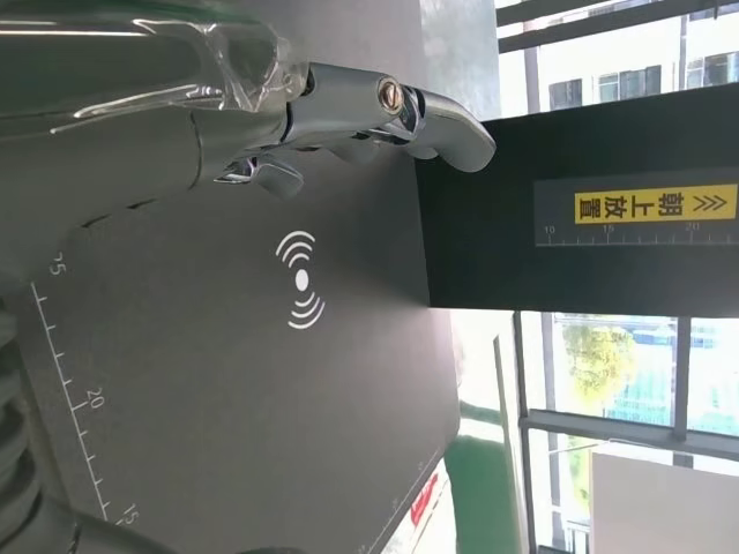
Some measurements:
[request] pixel x=603, y=330 further from lens than pixel x=262, y=328
Yes or no?
[reply] Yes
[request] Does the camera see pixel x=86, y=474 at a greater distance than pixel x=486, y=270? Yes or no?
[reply] No
[request] Camera distance of pixel x=57, y=459 in m?
[reply] 0.165 m
[request] How far does the camera sit from pixel x=611, y=432 in m?
[reply] 3.180 m
